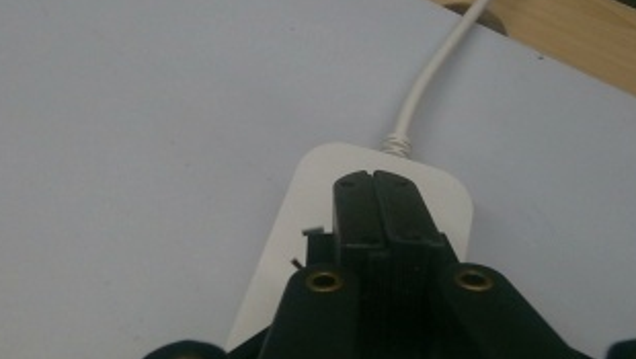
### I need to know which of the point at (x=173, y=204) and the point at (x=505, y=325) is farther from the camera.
The point at (x=173, y=204), it's more distant.

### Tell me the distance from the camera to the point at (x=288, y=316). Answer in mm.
Its depth is about 64 millimetres.

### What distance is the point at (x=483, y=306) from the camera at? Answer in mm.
Close to 64 millimetres.

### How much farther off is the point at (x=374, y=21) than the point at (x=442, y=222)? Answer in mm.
by 89 millimetres

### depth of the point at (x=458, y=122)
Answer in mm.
Around 215 millimetres.

